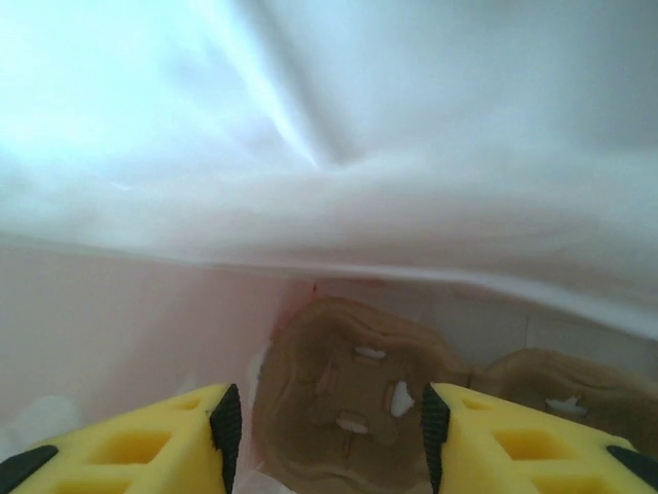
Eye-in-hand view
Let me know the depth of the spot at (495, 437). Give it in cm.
Depth: 6.8 cm.

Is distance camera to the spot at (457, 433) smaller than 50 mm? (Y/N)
N.

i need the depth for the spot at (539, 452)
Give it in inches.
That's 2.8 in.

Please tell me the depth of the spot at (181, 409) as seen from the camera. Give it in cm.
Looks like 7.7 cm.

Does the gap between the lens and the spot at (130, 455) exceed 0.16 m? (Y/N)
N.

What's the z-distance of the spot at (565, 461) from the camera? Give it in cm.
That's 5.9 cm.

